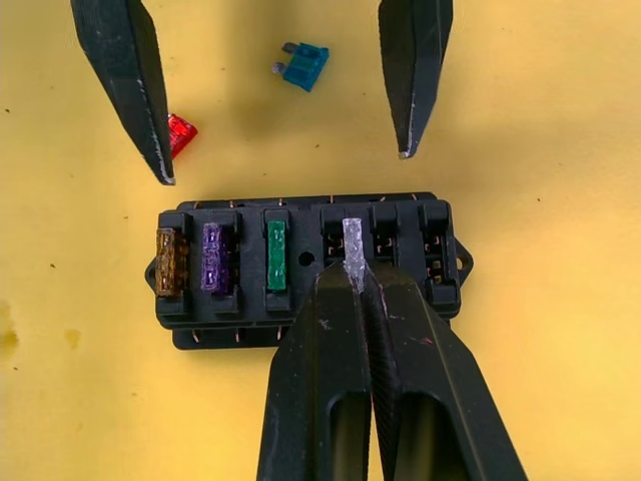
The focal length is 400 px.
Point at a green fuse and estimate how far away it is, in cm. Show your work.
Location: (276, 276)
Edge pixels: (276, 221), (276, 290)
Apparent size = 290 - 221 = 69 px
Physical size ≈ 2.0 cm
Depth = focal length * physical size / apparent size = 400 * 2.0 / 69 = 11.6 cm
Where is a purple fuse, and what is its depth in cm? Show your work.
Location: (214, 281)
Edge pixels: (215, 223), (215, 294)
Apparent size = 294 - 223 = 71 px
Physical size ≈ 2.0 cm
Depth = focal length * physical size / apparent size = 400 * 2.0 / 71 = 11.3 cm
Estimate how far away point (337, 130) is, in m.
0.159
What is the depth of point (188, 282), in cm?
11.7
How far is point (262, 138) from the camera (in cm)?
15.7
